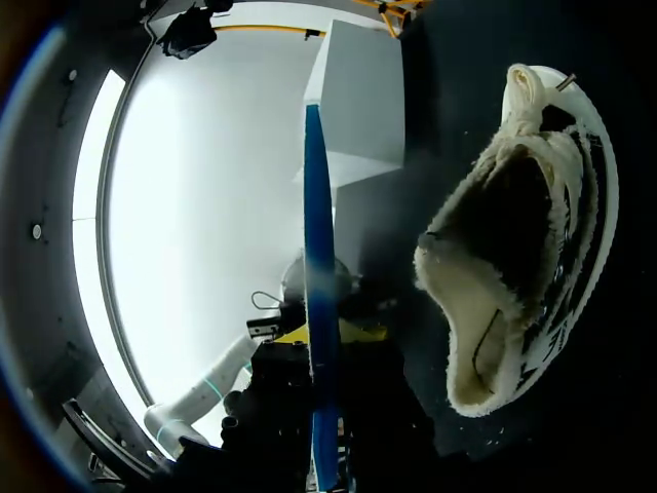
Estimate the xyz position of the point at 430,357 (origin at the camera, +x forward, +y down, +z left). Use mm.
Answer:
(218, 139, -123)

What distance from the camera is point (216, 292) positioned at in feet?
2.590

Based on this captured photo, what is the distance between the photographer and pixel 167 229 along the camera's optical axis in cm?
69.4

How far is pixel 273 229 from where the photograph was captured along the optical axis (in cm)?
79.6

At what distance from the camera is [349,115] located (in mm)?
275

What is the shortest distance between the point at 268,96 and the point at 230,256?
25.71 inches

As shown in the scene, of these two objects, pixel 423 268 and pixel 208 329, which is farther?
pixel 208 329

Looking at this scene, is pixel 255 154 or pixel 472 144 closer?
pixel 472 144

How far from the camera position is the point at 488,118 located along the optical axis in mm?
146

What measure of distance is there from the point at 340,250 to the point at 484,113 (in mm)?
491

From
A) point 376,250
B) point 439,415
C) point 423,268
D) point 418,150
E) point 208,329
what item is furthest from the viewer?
point 208,329

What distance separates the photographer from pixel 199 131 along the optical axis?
65.2 cm

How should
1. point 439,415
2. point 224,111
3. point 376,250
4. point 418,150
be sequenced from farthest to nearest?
point 224,111 → point 376,250 → point 418,150 → point 439,415

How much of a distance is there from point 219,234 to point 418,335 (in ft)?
2.469

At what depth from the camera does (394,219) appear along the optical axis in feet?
1.089

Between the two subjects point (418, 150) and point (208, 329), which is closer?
point (418, 150)

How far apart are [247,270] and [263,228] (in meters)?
0.178

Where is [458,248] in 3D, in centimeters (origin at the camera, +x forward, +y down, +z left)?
(10.6, 0.2, -7.2)

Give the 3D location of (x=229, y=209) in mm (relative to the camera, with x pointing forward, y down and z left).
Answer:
(744, -132, 377)

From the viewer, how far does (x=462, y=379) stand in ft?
0.415

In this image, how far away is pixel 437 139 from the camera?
228 millimetres

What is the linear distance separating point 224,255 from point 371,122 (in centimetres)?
71.4

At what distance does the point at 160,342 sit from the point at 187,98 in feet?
3.717
